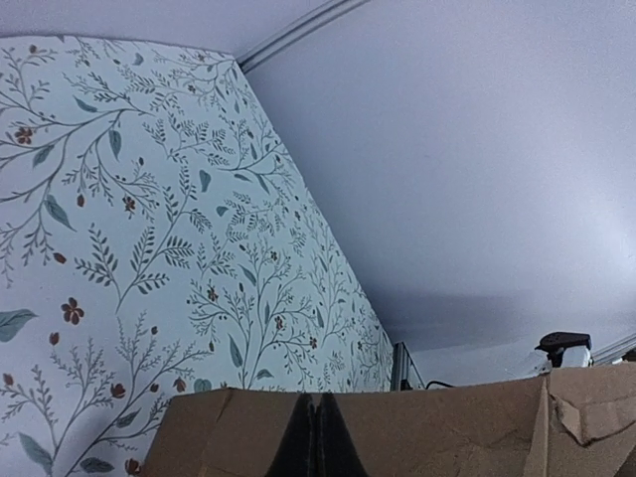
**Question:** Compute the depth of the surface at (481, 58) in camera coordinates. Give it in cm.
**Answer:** Approximately 52.2 centimetres

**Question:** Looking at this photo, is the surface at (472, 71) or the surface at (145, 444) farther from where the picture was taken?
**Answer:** The surface at (472, 71)

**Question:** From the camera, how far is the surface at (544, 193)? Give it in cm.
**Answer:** Approximately 57.7 centimetres

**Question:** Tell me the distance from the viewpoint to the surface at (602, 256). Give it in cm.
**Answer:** Approximately 58.2 centimetres

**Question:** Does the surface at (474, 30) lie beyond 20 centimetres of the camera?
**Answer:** Yes

